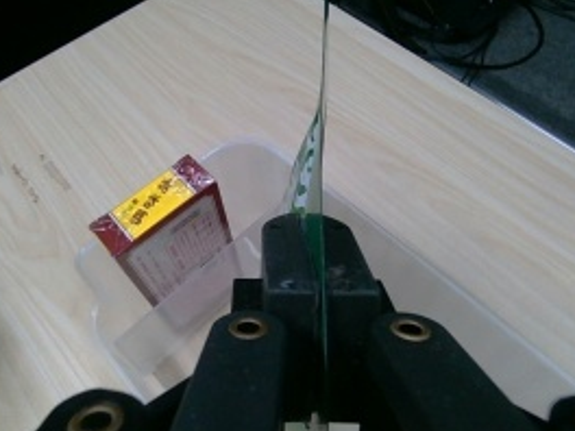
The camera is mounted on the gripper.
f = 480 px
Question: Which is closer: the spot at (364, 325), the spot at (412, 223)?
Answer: The spot at (364, 325).

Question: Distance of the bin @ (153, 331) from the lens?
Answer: 27.0 centimetres.

